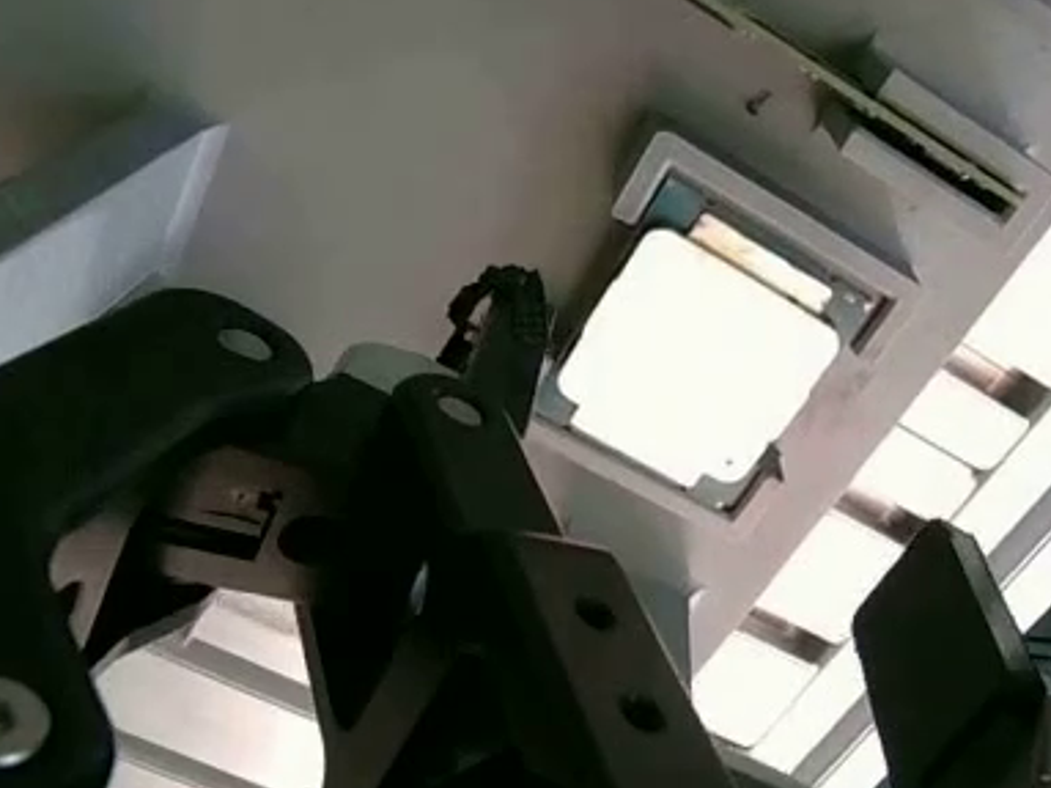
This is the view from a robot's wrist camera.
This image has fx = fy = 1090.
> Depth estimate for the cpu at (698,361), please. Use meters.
Depth: 0.204 m.
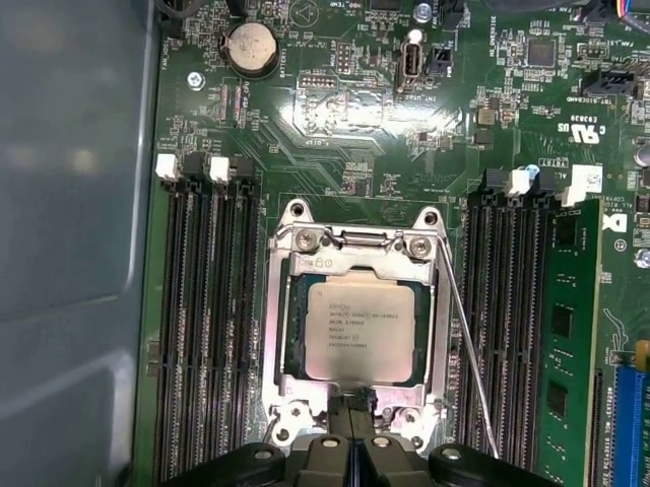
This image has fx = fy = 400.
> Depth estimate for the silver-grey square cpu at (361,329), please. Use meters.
Depth: 0.162 m.
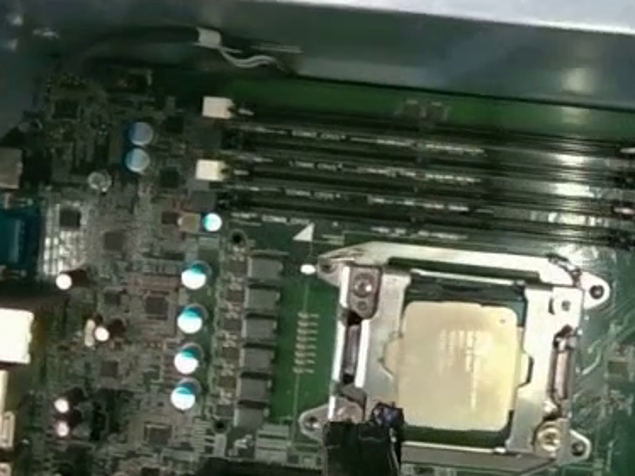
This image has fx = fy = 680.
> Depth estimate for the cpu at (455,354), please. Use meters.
Depth: 0.229 m.
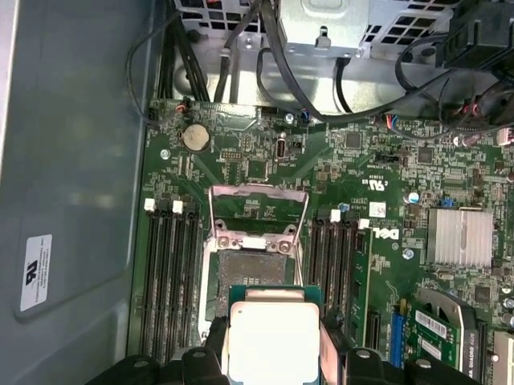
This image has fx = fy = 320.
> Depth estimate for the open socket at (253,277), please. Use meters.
Depth: 0.244 m.
